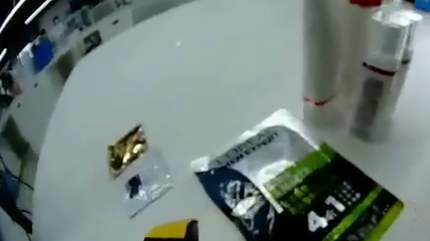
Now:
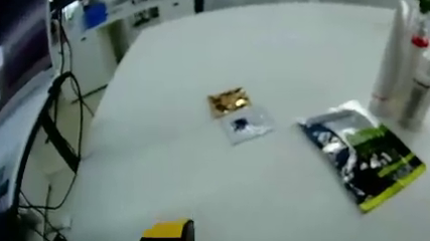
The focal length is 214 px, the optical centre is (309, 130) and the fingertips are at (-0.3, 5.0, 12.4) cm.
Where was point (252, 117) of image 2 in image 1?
[145, 171]
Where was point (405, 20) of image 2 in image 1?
out of view
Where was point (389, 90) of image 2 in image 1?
[326, 86]
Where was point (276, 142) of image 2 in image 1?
[174, 207]
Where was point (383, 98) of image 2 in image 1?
[319, 102]
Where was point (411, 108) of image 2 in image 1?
[368, 113]
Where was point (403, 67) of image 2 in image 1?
[342, 46]
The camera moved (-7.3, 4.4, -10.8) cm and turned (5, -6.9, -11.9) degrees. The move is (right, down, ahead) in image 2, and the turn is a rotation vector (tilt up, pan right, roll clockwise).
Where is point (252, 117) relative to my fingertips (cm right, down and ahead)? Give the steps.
In image 1: (145, 171)
Lens distortion: too large to triangulate
Depth ≈ 30.0 cm
Right of the camera ≈ -8.2 cm
Down from the camera ≈ -1.9 cm
Offset = (right, down, depth) − fingertips = (-8.2, -1.9, 30.0) − (-0.3, 5.0, 12.4) = (-7.9, -6.9, 17.6) cm
Would the fingertips close on that exact spot? no
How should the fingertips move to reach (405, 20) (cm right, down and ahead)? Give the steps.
In image 1: out of view, so can't triangulate
Depth ≈ 22.3 cm
Right of the camera ≈ 12.0 cm
Down from the camera ≈ -13.8 cm
Offset = (right, down, depth) − fingertips = (12.0, -13.8, 22.3) − (-0.3, 5.0, 12.4) = (12.3, -18.8, 9.9) cm
Would the fingertips close on that exact spot? no
